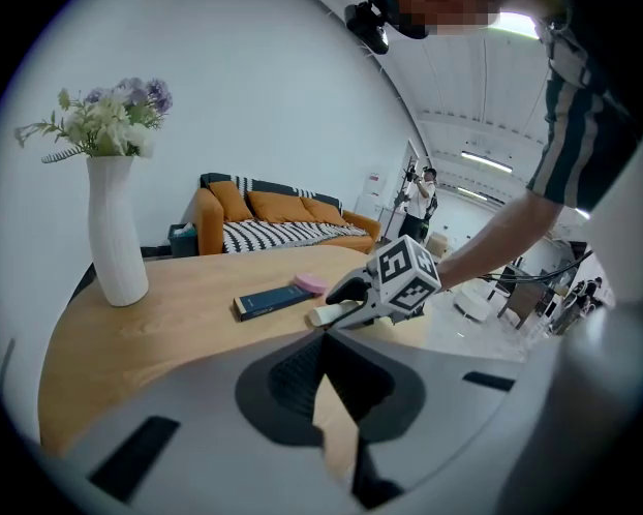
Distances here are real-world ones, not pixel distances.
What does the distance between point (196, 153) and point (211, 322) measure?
1191mm

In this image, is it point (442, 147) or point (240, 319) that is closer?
point (240, 319)

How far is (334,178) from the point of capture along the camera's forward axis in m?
1.753

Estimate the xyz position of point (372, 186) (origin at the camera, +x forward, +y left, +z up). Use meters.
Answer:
(2.091, -0.745, 1.031)

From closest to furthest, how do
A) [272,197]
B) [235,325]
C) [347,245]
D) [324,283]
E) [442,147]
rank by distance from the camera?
1. [235,325]
2. [324,283]
3. [272,197]
4. [347,245]
5. [442,147]

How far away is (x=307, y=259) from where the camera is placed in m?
0.527

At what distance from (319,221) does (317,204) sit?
271 mm

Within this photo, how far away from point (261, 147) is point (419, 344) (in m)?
1.506

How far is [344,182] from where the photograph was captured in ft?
6.253

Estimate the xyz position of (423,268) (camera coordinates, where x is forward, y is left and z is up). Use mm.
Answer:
(178, -129, -14)

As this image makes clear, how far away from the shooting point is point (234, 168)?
100.4 centimetres

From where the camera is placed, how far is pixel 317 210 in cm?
143.5

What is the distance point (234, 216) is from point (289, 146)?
2.863 feet

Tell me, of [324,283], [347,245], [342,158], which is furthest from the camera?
[342,158]

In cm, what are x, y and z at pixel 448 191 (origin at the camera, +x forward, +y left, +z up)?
(421.7, -431.7, 222.9)

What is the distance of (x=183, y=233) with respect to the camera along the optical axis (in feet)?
2.450

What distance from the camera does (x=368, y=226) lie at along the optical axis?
5.681 ft

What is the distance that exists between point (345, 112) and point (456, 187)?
5.086m

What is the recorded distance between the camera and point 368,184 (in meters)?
2.116

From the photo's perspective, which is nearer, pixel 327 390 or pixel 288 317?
pixel 327 390

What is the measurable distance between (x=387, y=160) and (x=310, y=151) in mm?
1710

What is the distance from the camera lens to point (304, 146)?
130.5cm

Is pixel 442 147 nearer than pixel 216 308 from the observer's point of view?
No
